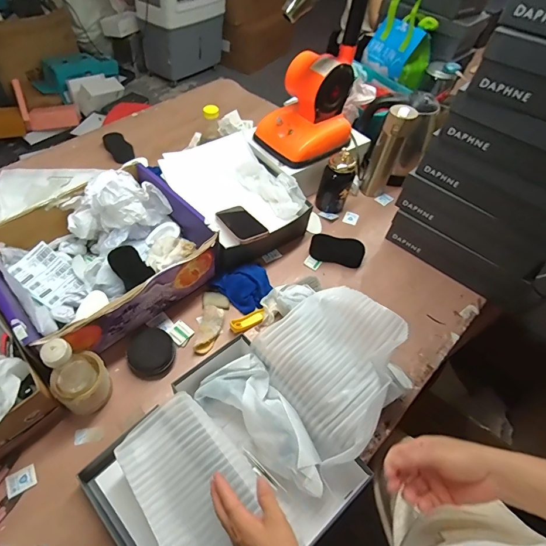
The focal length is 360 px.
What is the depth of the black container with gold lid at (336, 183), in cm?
94.0
